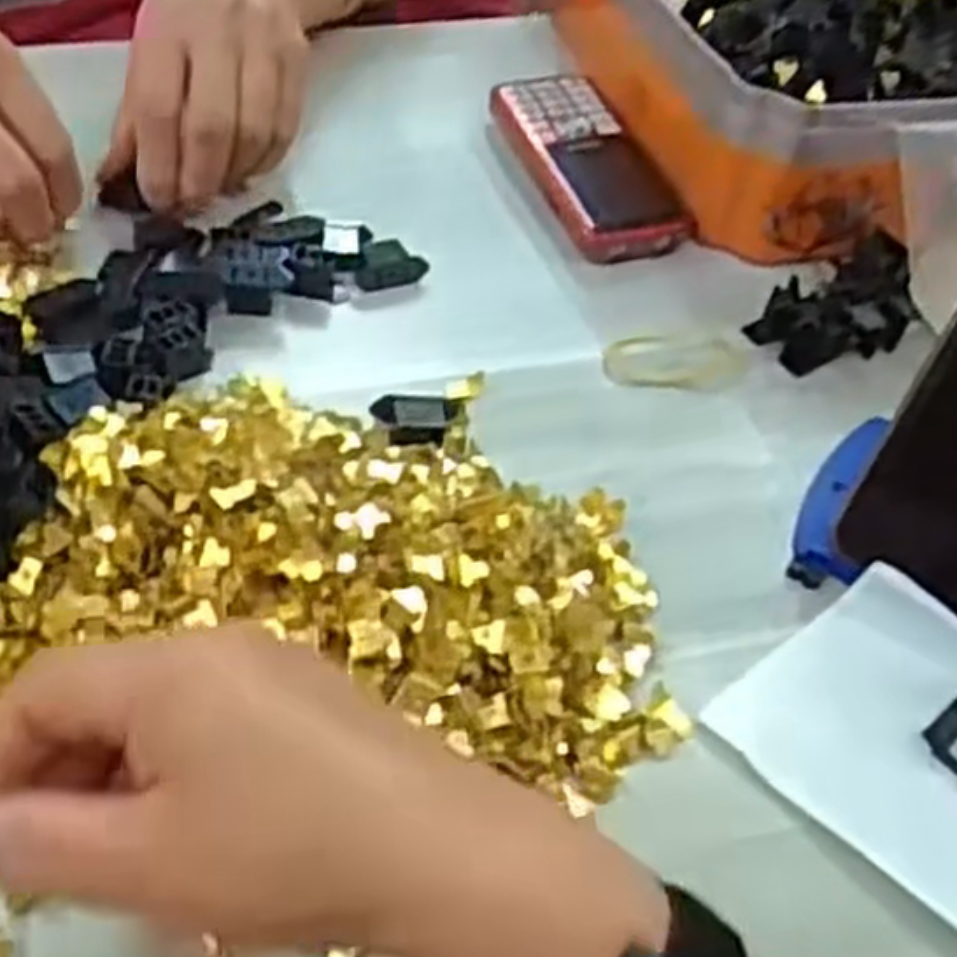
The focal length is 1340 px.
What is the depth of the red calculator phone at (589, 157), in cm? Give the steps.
Edges: (532, 77), (648, 257)
Actual size across the view ≈ 10.0 cm
Size in pixels = √((648 - 532)² + (257 - 77)²) = 214 px
Distance from the camera = focal length × actual size / size in pixels = 1340 × 10.0 / 214 = 62.6 cm
